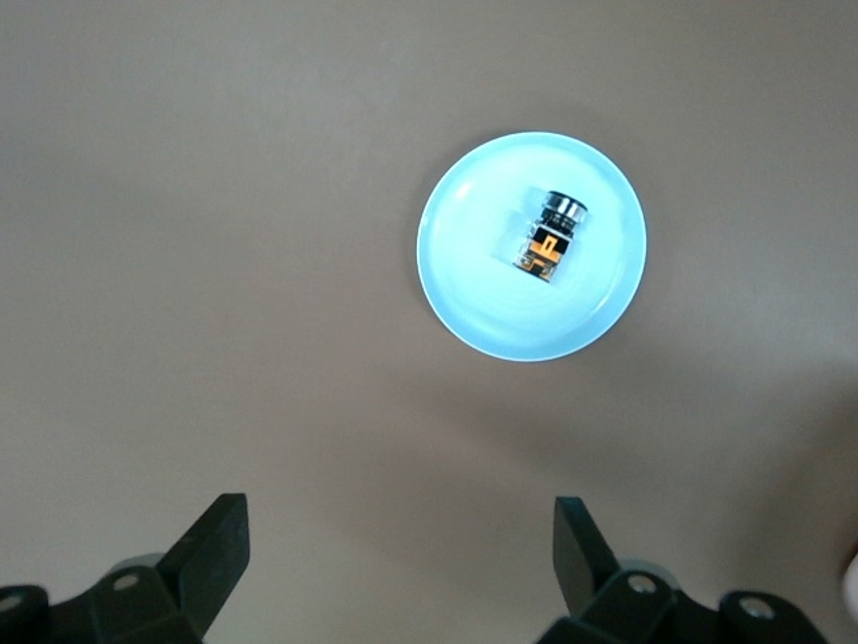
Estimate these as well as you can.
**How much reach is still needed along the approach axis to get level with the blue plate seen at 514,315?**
The blue plate seen at 514,315 is 0.291 m ahead.

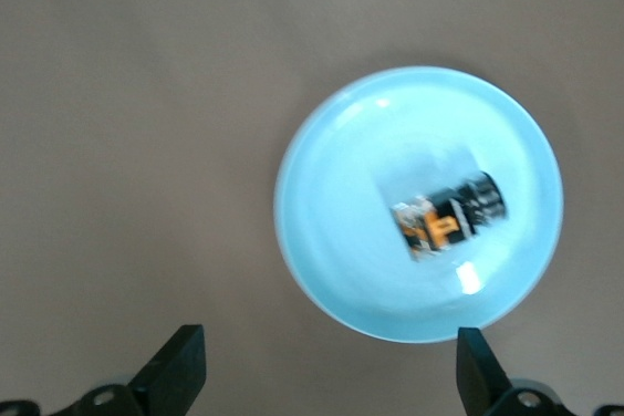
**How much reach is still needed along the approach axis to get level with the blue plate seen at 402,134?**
The blue plate seen at 402,134 is 0.129 m ahead.

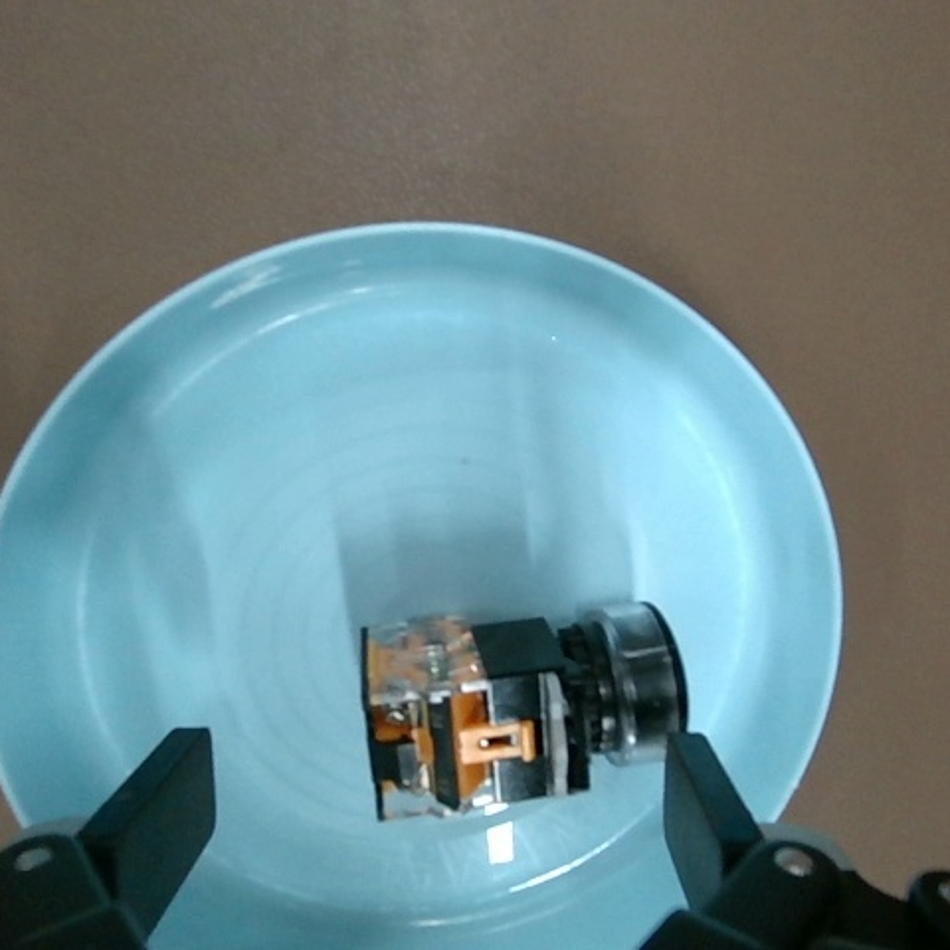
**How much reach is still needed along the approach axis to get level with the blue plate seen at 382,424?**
The blue plate seen at 382,424 is 0.010 m ahead.

